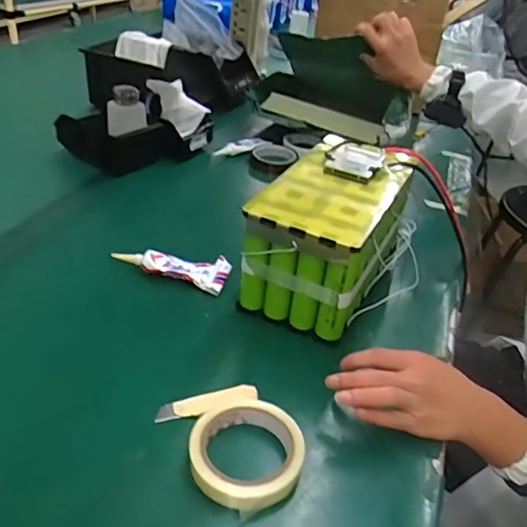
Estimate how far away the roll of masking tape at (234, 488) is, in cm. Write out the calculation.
Edge pixels: (246, 400), (246, 516)
True size ≈ 10.6 cm
Size in pixels = 516 − 400 = 116 px
Focal length ≈ 540 px
Depth = focal length × true size ÷ size in pixels = 540 × 10.6 ÷ 116 = 49.3 cm
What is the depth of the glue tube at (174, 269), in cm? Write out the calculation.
Edge pixels: (112, 252), (221, 290)
True size ≈ 15.4 cm
Size in pixels = √((221 − 112)² + (290 − 252)²) = 115 px
Depth = focal length × true size ÷ size in pixels = 540 × 15.4 ÷ 115 = 72.3 cm
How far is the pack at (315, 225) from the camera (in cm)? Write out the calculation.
Edge pixels: (340, 138), (263, 313)
True size ≈ 25.1 cm
Size in pixels = √((340 − 263)² + (313 − 138)²) = 191 px
Depth = focal length × true size ÷ size in pixels = 540 × 25.1 ÷ 191 = 71.0 cm
